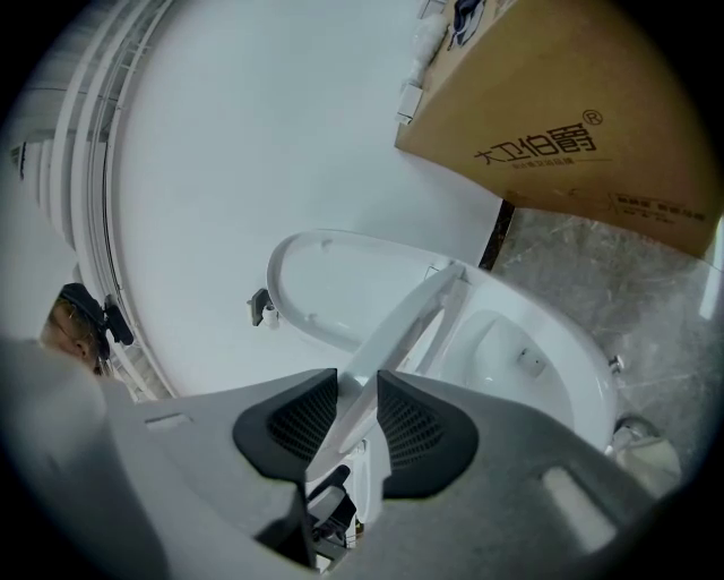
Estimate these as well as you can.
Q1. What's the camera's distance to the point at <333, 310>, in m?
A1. Approximately 0.564 m.

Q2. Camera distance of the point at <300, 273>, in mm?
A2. Approximately 537 mm.

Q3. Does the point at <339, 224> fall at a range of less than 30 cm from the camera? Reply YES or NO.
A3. NO.

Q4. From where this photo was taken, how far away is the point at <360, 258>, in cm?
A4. Approximately 49.5 cm.

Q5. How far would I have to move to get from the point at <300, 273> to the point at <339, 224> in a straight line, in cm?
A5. Approximately 26.6 cm.

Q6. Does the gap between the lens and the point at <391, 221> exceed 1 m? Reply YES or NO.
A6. NO.

